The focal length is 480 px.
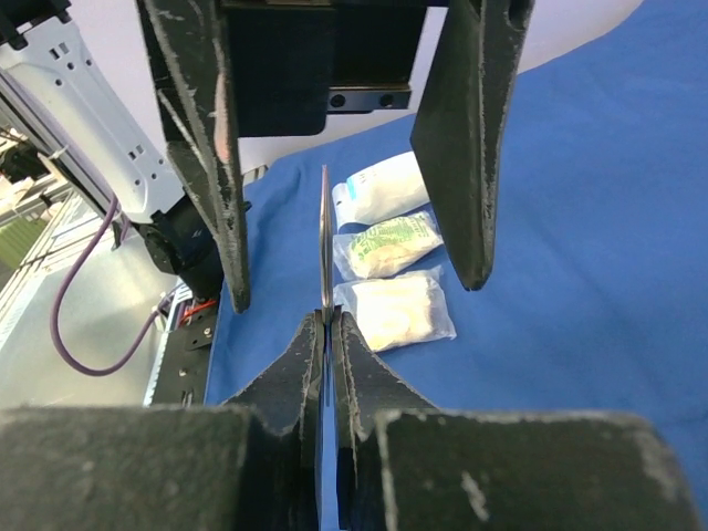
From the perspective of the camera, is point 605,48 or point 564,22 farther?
point 564,22

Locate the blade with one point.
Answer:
(324, 238)

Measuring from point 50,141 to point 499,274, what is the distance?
0.64m

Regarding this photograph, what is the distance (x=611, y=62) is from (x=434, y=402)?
0.54 metres

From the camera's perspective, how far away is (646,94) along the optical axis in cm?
56.1

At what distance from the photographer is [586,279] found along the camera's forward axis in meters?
0.41

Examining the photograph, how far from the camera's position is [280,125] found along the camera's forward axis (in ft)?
0.60

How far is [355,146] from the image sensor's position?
0.76m

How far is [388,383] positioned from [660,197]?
17.94 inches

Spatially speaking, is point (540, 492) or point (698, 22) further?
point (698, 22)

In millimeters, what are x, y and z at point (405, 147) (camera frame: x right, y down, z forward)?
(73, -169, 692)

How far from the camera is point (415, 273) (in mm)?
469

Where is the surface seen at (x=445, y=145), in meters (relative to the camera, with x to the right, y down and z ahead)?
(0.030, -0.040, 0.161)

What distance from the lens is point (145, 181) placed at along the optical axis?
1.567 ft

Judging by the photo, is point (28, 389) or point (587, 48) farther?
point (587, 48)

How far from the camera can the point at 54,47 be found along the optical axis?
1.284 ft

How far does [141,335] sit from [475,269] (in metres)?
0.55

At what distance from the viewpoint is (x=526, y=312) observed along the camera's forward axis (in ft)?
1.34
